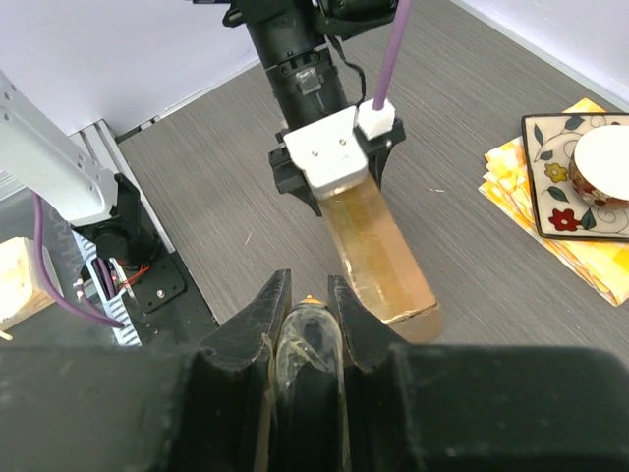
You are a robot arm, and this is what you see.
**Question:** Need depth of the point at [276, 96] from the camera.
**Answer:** 32.4 cm

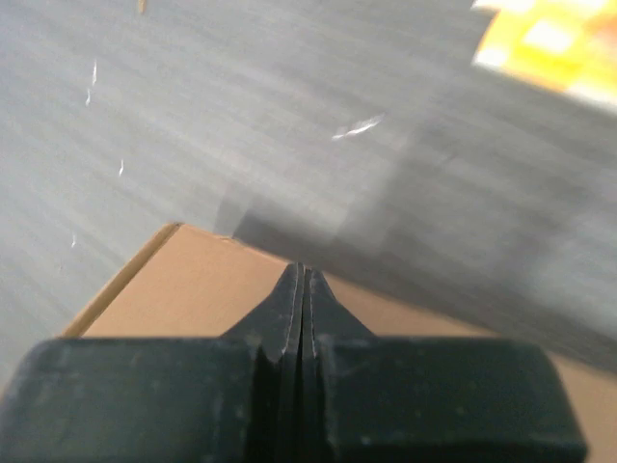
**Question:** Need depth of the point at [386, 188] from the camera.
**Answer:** 17.8 cm

